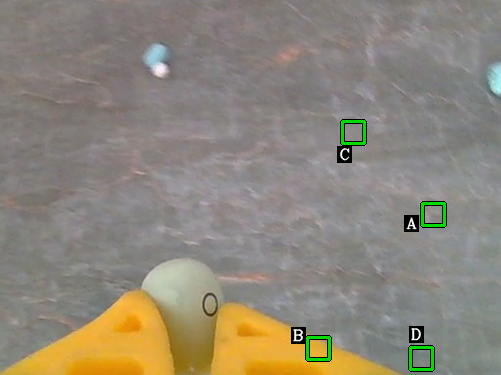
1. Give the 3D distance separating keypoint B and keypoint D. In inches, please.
Roughly 11.6 inches.
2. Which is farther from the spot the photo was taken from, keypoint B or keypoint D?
Keypoint D.
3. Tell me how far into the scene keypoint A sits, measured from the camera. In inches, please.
Roughly 13.8 inches.
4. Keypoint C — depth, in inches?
Roughly 14.5 inches.
